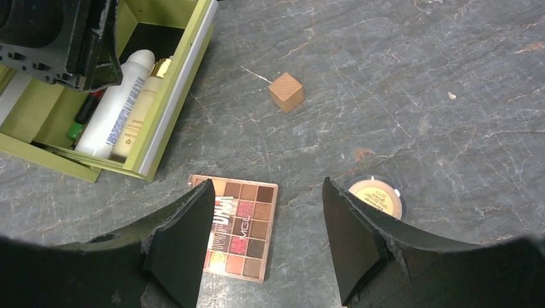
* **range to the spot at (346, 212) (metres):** 0.10
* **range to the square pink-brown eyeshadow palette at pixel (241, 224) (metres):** 0.30
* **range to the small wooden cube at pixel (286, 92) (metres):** 0.32
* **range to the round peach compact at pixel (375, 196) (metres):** 0.27
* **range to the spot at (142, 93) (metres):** 0.33
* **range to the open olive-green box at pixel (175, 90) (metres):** 0.31
